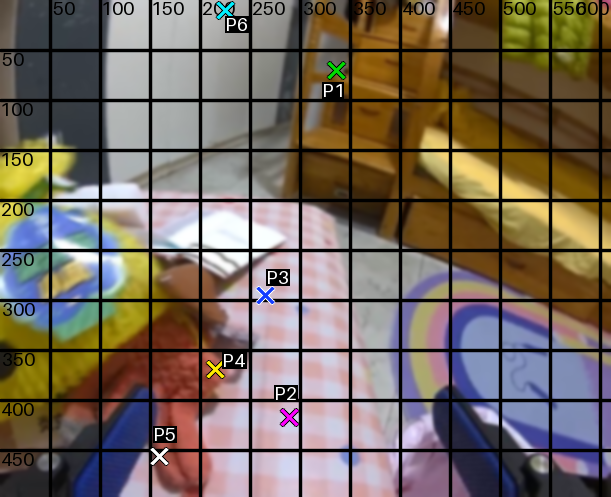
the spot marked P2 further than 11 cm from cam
Yes.
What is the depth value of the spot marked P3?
The distance from the camera to the spot marked P3 comes out to 29.6 cm.
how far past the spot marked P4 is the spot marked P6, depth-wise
The depth offset of the spot marked P6 relative to the spot marked P4 is 127.5 cm.
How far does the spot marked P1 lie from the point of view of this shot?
The spot marked P1 lies at roughly 243.7 cm from the camera.
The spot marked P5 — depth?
The spot marked P5 appears at a camera distance of 14.5 cm.
